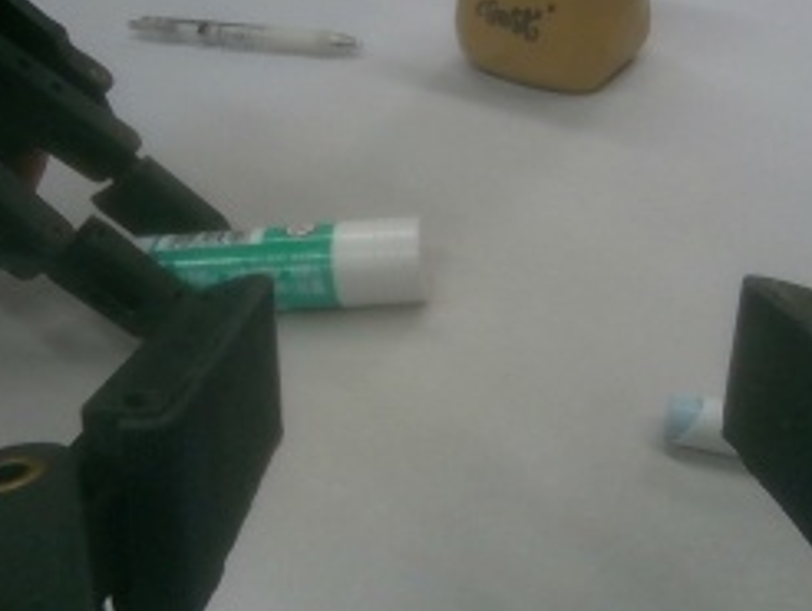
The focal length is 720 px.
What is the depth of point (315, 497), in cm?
17.6
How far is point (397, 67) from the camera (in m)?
0.35
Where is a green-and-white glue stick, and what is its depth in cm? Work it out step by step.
Location: (338, 262)
Opposite edges: (174, 274), (422, 259)
Apparent size = √((422 - 174)² + (274 - 259)²) = 248 px
Real size ≈ 7.4 cm
Depth = focal length × real size / apparent size = 720 × 7.4 / 248 = 21.5 cm
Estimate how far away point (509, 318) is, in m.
0.21
